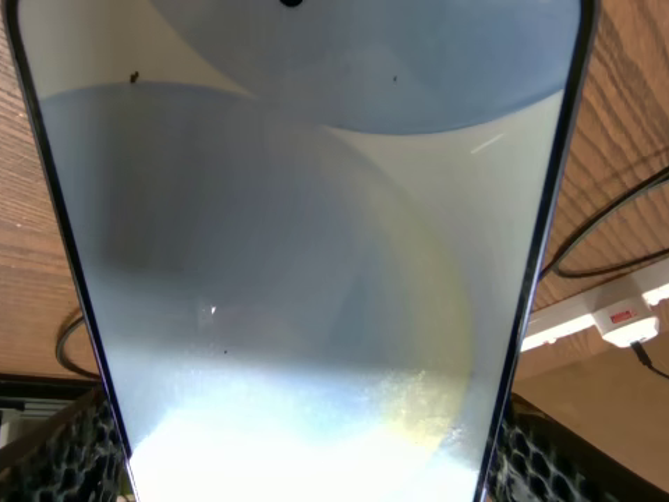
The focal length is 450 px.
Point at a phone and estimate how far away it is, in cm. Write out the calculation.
Position in the image: (303, 148)
Opposite edges: (67, 250), (542, 250)
Apparent size = 542 - 67 = 475 px
Physical size ≈ 7.5 cm
Depth = focal length × physical size / apparent size = 450 × 7.5 / 475 = 7.1 cm
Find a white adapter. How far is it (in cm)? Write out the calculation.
Position in the image: (618, 300)
Opposite edges: (604, 285), (628, 343)
Apparent size = √((628 - 604)² + (343 - 285)²) = 63 px
Physical size ≈ 6.1 cm
Depth = focal length × physical size / apparent size = 450 × 6.1 / 63 = 43.6 cm
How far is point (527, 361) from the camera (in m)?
0.74
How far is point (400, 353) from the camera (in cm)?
7.9
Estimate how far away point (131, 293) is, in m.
0.08
